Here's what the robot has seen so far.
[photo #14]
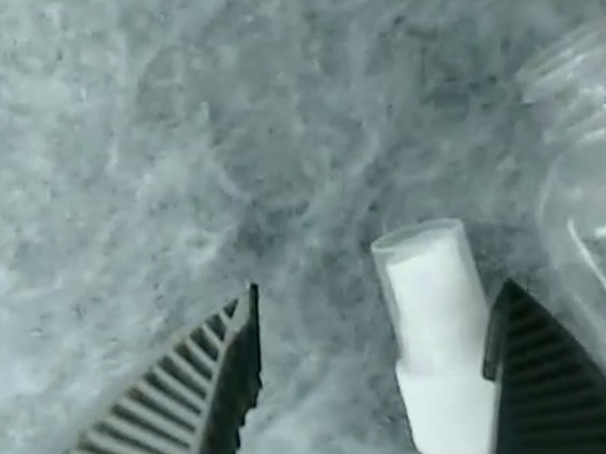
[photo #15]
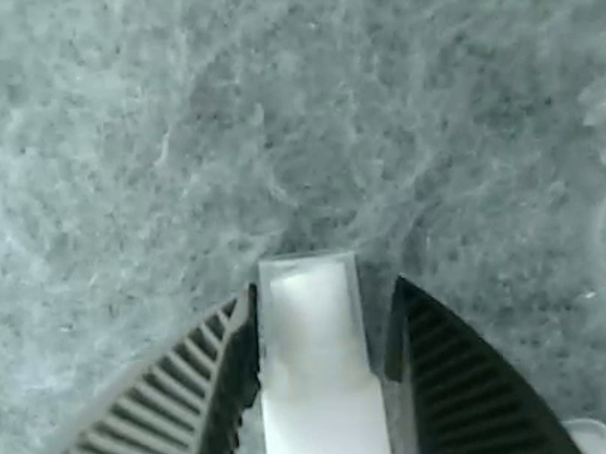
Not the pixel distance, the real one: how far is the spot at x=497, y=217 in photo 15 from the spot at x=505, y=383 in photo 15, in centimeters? 4.0 cm.
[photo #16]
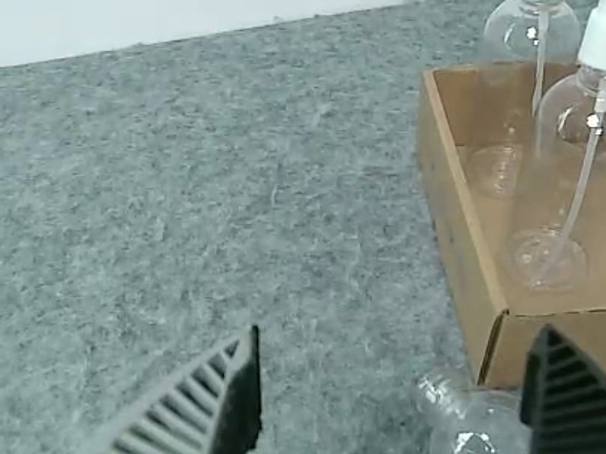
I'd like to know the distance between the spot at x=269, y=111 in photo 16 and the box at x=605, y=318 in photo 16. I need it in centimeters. 23.7 cm.
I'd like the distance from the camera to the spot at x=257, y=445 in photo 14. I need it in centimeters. 14.3 cm.
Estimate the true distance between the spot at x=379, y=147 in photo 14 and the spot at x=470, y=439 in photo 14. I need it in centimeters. 5.9 cm.
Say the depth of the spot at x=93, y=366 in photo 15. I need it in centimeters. 13.8 cm.
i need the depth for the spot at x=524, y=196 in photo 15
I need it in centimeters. 13.0 cm.
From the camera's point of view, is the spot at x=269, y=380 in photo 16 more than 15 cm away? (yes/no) Yes.
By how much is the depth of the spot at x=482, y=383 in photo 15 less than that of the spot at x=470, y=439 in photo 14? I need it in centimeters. 2.4 cm.
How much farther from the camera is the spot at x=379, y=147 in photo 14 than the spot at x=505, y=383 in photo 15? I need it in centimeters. 3.0 cm.
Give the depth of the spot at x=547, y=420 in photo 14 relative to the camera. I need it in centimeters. 9.2 cm.
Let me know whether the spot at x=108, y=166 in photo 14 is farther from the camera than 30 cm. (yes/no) No.
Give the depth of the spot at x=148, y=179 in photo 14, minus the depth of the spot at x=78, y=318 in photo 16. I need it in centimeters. -16.6 cm.
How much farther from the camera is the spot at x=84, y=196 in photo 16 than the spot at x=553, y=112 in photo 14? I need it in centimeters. 23.1 cm.
